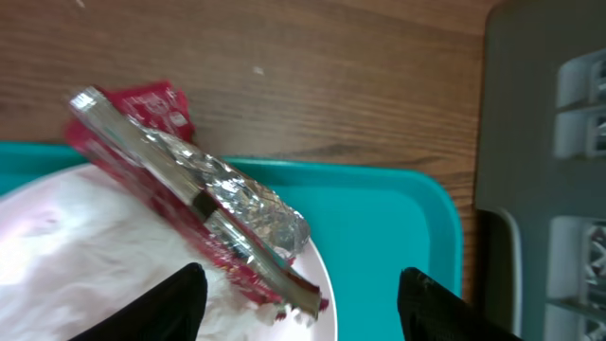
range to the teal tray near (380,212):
21 cm
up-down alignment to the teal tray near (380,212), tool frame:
down 4 cm
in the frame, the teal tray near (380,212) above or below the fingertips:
above
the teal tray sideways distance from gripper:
right 5 cm
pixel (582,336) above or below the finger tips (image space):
below
